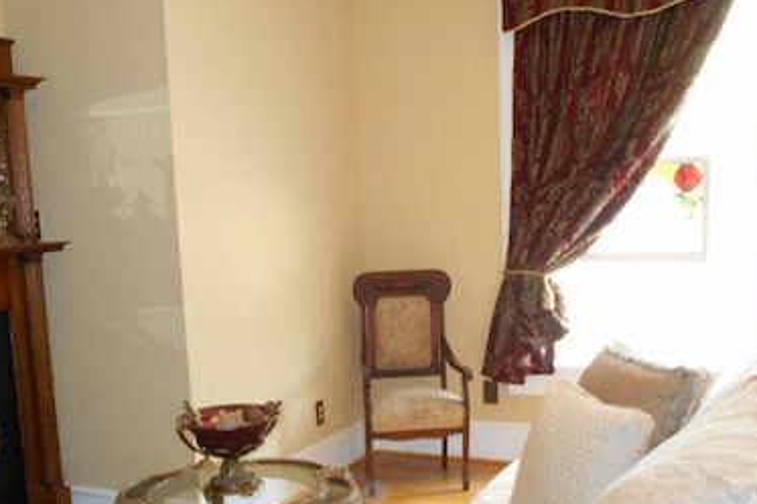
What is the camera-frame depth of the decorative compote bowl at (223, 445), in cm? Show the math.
Opposite edges: (175, 421), (278, 421)
Real size across the view: about 30.2 cm
Apparent size = 278 - 175 = 103 px
Focal length: about 1030 px
Distance = focal length * real size / apparent size = 1030 * 30.2 / 103 = 302.0 cm
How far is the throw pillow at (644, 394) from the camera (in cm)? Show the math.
Opposite edges: (605, 347), (688, 419)
Real size across the view: about 31.2 cm
Apparent size = sqrt((688 - 605)^2 + (419 - 347)^2) = 110 px
Distance = focal length * real size / apparent size = 1030 * 31.2 / 110 = 292.1 cm
